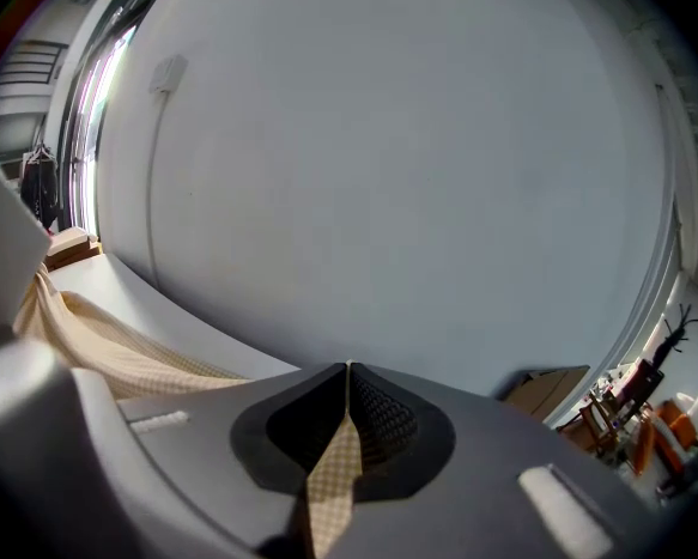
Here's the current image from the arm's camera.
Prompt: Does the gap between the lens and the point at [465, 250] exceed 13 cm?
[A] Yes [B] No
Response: [A]

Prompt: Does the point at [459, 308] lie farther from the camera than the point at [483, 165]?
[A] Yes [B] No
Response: [A]

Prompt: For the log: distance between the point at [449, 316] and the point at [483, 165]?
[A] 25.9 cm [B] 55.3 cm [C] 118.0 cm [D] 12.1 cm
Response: [A]

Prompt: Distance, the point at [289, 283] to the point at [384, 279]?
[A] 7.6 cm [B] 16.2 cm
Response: [B]

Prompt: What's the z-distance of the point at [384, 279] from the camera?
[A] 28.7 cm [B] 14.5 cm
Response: [A]

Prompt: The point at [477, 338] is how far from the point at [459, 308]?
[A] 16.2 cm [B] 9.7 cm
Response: [B]

